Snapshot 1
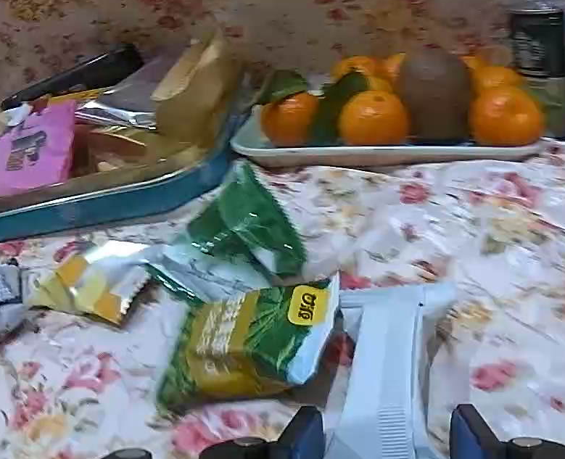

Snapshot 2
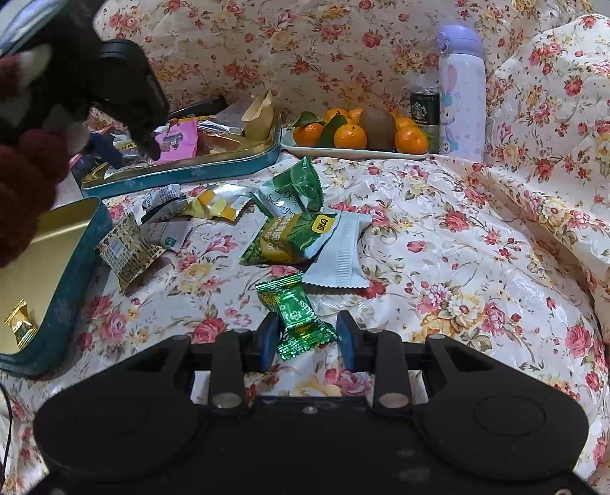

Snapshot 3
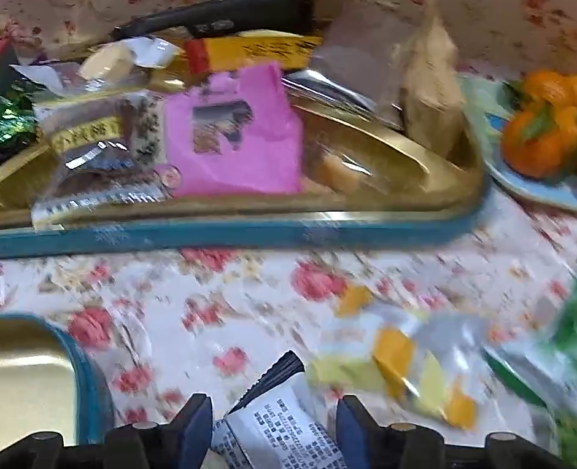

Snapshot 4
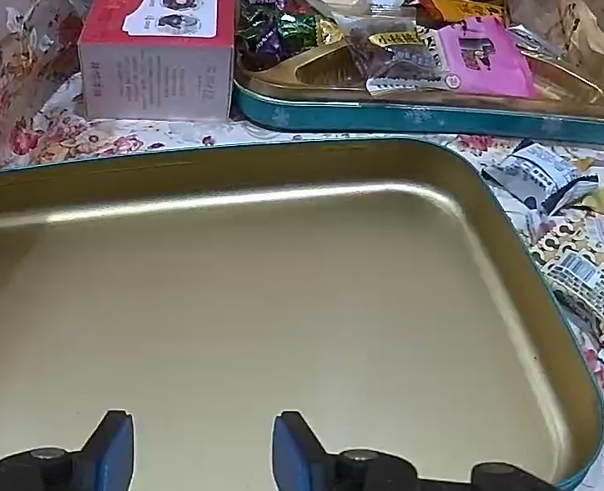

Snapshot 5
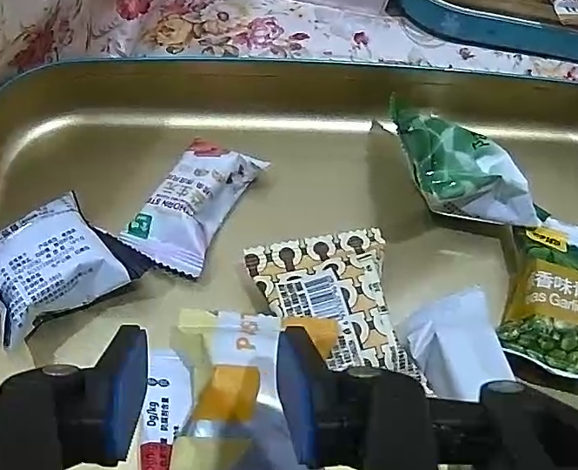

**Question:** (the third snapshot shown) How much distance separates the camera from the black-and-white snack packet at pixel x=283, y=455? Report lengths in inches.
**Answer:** 5.1in.

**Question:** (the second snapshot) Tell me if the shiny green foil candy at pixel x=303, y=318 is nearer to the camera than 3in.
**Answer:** Nope.

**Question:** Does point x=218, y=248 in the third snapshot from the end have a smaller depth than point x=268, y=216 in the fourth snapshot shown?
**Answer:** Yep.

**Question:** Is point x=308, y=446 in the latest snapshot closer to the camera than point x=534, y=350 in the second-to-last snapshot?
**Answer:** Yep.

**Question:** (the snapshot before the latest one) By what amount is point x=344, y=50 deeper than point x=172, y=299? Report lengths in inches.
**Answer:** 4.8in.

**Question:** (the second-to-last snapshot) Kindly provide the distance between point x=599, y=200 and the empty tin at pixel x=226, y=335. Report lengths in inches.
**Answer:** 9.9in.

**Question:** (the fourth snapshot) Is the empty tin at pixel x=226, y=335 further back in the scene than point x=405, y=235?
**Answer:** Nope.

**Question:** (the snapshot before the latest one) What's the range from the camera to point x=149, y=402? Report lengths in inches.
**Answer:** 9.8in.

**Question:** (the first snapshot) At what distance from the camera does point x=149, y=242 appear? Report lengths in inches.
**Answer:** 11.4in.

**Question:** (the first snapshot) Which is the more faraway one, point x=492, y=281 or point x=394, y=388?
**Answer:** Point x=492, y=281.

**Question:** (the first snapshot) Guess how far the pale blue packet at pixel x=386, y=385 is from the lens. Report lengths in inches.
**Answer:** 5.5in.

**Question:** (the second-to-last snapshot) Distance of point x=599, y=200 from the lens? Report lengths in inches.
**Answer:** 14.3in.

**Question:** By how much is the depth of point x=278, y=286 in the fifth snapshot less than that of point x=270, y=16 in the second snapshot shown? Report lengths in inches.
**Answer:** 2.5in.

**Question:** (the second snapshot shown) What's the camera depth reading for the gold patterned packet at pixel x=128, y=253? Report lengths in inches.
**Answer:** 7.7in.

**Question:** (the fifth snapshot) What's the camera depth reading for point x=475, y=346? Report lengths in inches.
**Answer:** 8.4in.

